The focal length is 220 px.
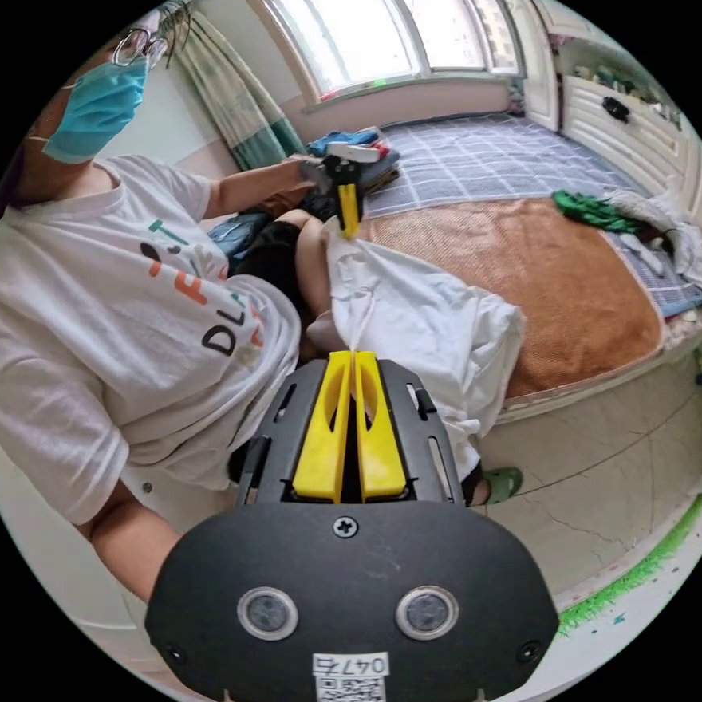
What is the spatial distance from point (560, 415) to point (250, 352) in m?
1.395

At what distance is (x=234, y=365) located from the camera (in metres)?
0.431

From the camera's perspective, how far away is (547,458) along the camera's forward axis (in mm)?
771

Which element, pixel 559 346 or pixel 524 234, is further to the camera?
pixel 524 234

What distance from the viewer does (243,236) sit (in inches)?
33.22

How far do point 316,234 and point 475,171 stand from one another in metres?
1.026

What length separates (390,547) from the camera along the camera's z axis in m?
0.040

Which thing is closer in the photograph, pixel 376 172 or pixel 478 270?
pixel 478 270

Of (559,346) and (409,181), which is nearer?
(559,346)

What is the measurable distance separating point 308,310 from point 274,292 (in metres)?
0.143

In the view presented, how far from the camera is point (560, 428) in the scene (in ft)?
2.618

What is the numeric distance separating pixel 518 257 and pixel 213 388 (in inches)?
36.94

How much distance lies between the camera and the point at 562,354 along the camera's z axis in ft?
1.385

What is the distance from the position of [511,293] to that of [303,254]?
0.666m

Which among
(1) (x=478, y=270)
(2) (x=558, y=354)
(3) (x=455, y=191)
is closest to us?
(2) (x=558, y=354)

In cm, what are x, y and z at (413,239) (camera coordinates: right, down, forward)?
(22.9, -41.7, 76.2)

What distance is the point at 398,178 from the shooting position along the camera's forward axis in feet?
3.396

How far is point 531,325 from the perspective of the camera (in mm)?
486

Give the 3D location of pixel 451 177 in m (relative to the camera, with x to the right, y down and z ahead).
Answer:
(0.518, -0.931, 0.919)

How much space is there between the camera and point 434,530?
4.2 centimetres

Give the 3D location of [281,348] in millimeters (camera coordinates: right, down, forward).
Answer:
(-166, -8, 521)

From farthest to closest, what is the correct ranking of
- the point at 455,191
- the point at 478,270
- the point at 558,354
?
the point at 455,191, the point at 478,270, the point at 558,354

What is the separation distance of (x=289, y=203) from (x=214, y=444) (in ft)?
3.013
